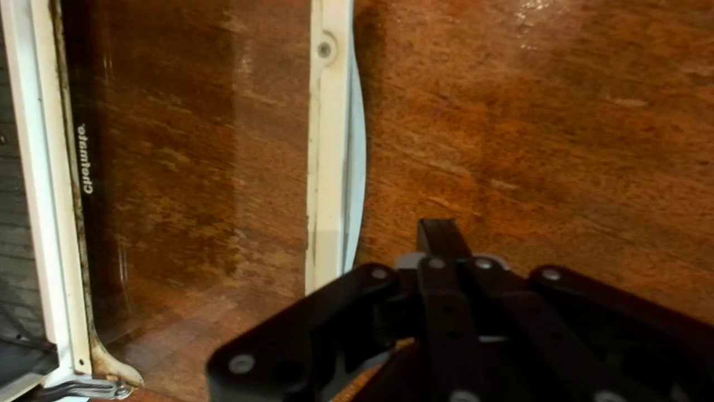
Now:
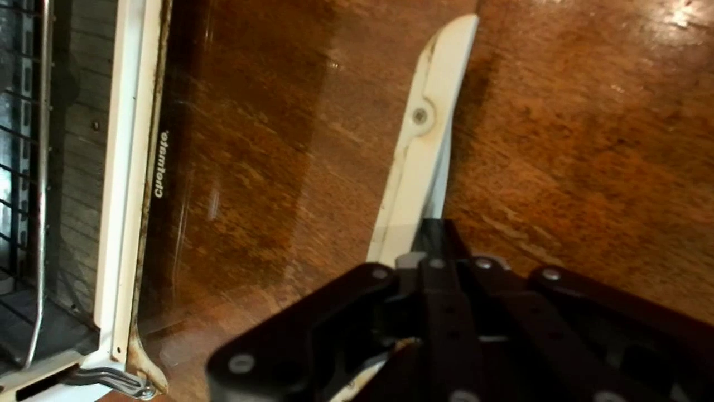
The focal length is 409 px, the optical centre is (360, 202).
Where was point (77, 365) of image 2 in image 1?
[39, 385]
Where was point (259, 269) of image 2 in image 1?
[204, 248]
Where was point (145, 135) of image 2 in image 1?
[60, 134]
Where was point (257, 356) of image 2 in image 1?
on the gripper
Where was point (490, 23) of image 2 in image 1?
out of view
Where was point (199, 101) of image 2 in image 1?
[107, 97]
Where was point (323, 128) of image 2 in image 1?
[236, 97]
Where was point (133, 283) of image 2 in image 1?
[82, 289]
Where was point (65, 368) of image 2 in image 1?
[27, 390]
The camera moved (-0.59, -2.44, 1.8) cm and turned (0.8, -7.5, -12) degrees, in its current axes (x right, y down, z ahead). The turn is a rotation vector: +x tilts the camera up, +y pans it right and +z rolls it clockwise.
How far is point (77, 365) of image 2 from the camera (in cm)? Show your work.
Same point in image 1: (39, 385)
Lens distortion: small
Corrected for the turn = (39, 385) rotated by (-0.8, 7.5, 12) degrees = (89, 315)
Disparity in y = 315 - 365 = -50 px
Pixels from centre = 315 - 202 = 113 px
Depth = (focal length · move down - pixels from centre · move ahead) / disparity = (409 · (-2.44) - 113 · 1.8) / (-50) = (-997.96 - 203.4) / (-50) = -1201.36 / (-50) = 24.0 cm
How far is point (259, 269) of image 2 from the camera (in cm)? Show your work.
Same point in image 1: (204, 248)
Lens distortion: small
Corrected for the turn = (204, 248) rotated by (-0.8, 7.5, 12) degrees = (256, 225)
Disparity in y = 225 - 269 = -44 px
Pixels from centre = 225 - 202 = 23 px
Depth = (focal length · move down - pixels from centre · move ahead) / disparity = (409 · (-2.44) - 23 · 1.8) / (-44) = (-997.96 - 41.4) / (-44) = -1039.36 / (-44) = 23.6 cm
